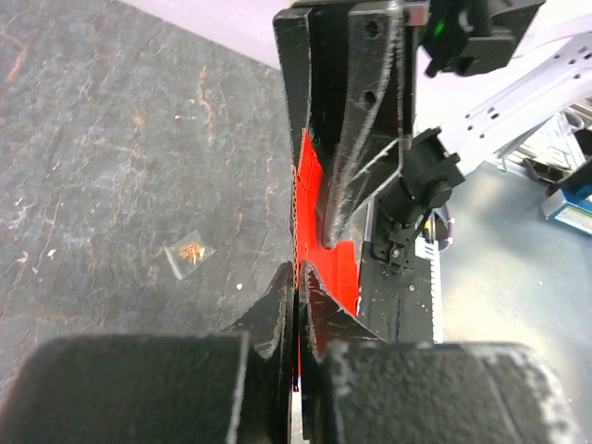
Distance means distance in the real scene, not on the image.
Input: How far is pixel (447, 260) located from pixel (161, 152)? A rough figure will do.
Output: roughly 46 cm
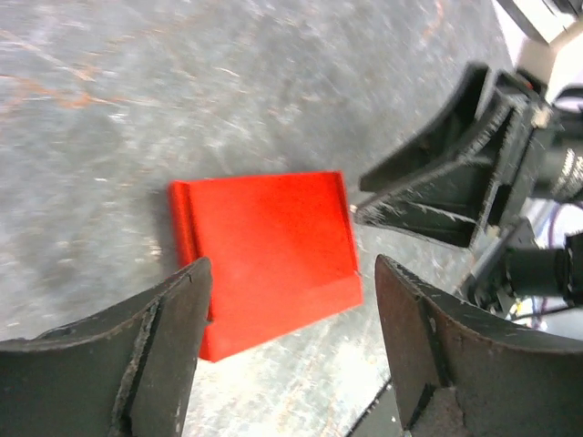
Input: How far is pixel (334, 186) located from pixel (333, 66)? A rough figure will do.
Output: roughly 13 cm
